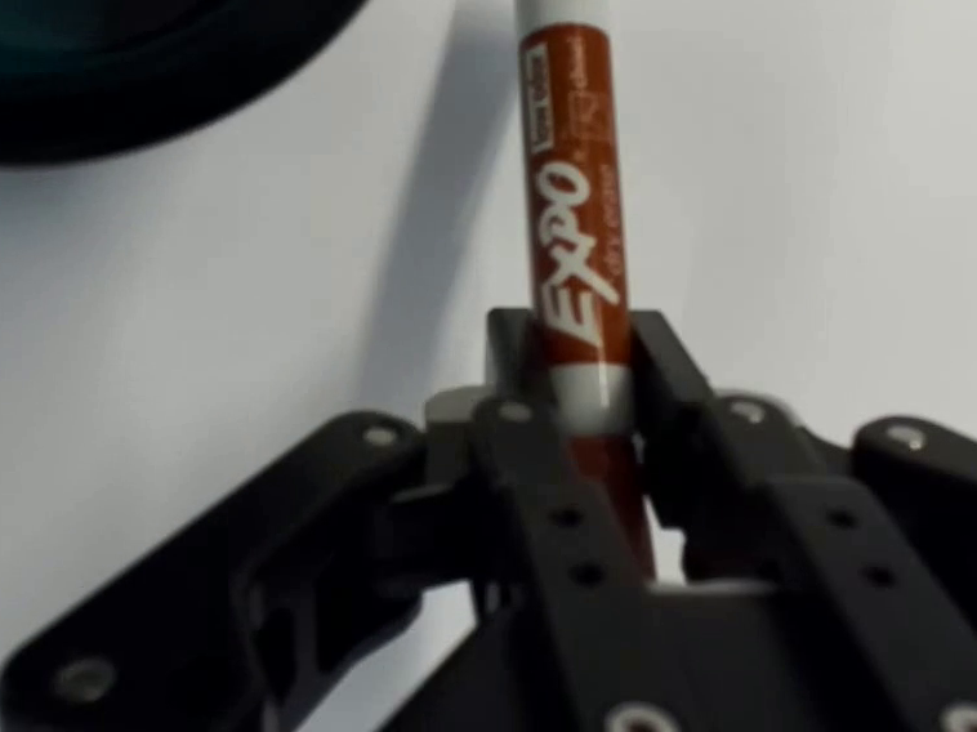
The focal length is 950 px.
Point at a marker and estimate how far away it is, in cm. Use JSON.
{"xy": [574, 182], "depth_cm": 16.0}
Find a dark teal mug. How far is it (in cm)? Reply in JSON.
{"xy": [40, 25], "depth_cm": 16.9}
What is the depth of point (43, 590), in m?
0.21
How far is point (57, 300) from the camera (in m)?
0.20
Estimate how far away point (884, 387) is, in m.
0.24
